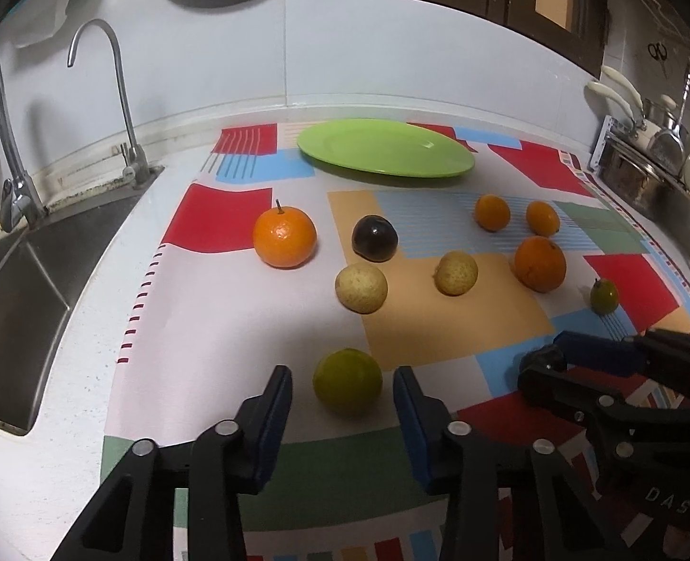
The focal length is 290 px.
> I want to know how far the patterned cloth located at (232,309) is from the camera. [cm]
15.7 centimeters
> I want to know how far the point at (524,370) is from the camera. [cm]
12.1 centimeters
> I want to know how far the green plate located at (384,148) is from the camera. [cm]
34.9 centimeters
